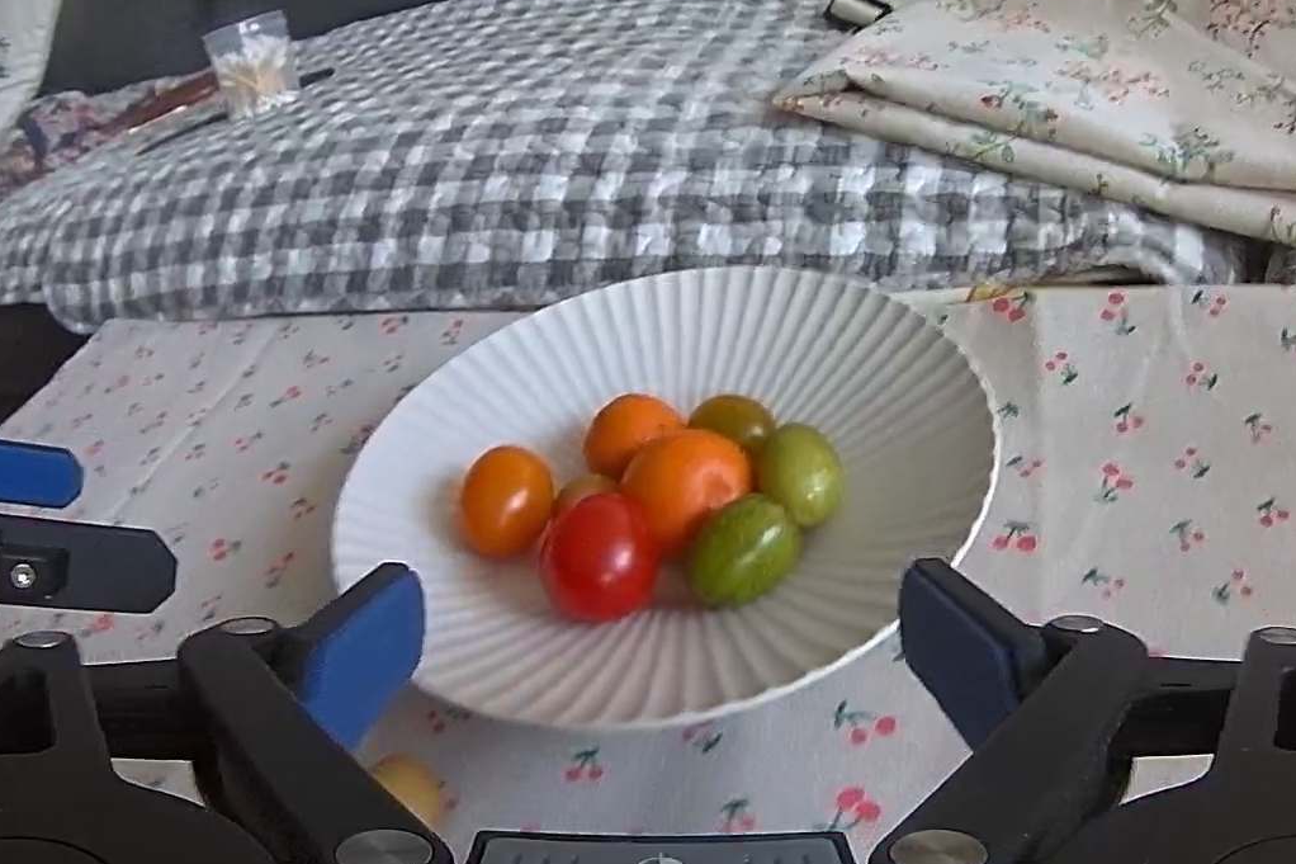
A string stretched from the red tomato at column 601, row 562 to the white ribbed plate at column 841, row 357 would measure 12 centimeters.
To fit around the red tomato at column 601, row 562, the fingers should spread 3 centimeters.
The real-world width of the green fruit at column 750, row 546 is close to 3 centimeters.
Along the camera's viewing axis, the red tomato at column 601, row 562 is 26 centimeters out.
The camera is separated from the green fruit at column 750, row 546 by 26 centimeters.
